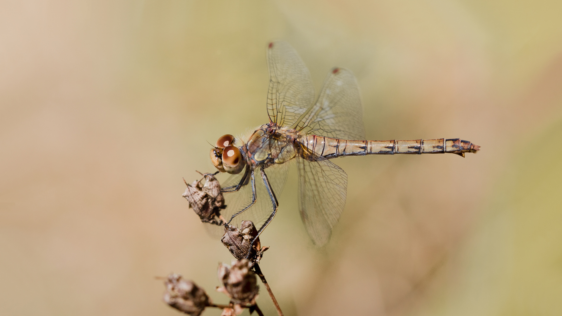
What's the range from the camera to the dragonfly?
Options: 5.8 cm | 2.8 cm | 11.9 cm
5.8 cm
